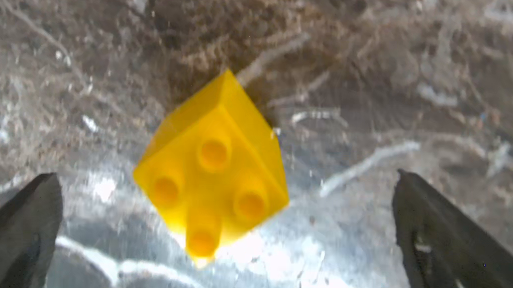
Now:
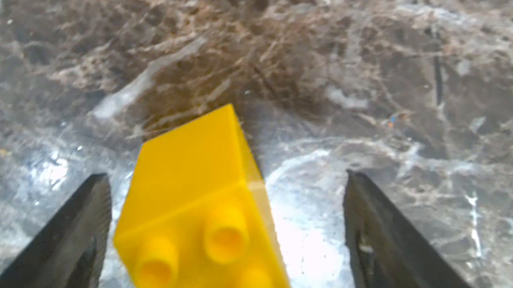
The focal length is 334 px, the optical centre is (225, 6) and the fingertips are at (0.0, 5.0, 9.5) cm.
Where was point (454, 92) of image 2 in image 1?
out of view
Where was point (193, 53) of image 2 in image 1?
[299, 46]
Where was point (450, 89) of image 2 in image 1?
out of view
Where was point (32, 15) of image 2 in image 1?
[171, 9]
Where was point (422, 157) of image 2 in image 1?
[512, 158]
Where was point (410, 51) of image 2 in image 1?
[498, 55]
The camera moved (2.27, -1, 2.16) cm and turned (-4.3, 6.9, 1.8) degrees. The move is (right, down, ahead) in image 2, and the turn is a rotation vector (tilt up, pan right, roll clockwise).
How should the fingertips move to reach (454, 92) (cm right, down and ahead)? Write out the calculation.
Match in image 1: out of view, so can't triangulate
Depth by eye ≈ 11.4 cm
Right of the camera = (x − centre x) × depth ÷ focal length = (454 − 225) × 11.4 ÷ 334 = 7.8 cm
Down from the camera = (y − centre y) × depth ÷ focal length = (92 − 6) × 11.4 ÷ 334 = 2.9 cm
From the fingertips = (right, down, depth) − fingertips = (7.8, 2.9, 11.4) − (0.0, 5.0, 9.5) = (7.8, -2.1, 1.9) cm
Between the fingers? no
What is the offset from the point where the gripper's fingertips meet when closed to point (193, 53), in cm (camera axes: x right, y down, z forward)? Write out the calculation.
Match in image 1: (299, 46)
Lens distortion: small
Corrected for the turn = (299, 46) rotated by (4.3, -6.9, -1.8) degrees = (258, 19)
Parallax in x = 258 − 193 = 65 px
Pixels from centre = 258 − 225 = 33 px
Depth = (focal length × move right − pixels from centre × move ahead) ÷ parallax = (334 × 2.27 − 33 × 2.16) ÷ 65 = (758.18 − 71.28) ÷ 65 = 686.9 ÷ 65 = 10.6 cm
Right of the camera = (x − centre x) × depth ÷ focal length = (193 − 225) × 10.6 ÷ 334 = -1.0 cm
Down from the camera = (y − centre y) × depth ÷ focal length = (53 − 6) × 10.6 ÷ 334 = 1.5 cm
From the fingertips = (right, down, depth) − fingertips = (-1.0, 1.5, 10.6) − (0.0, 5.0, 9.5) = (-1.0, -3.5, 1.1) cm
Between the fingers? no
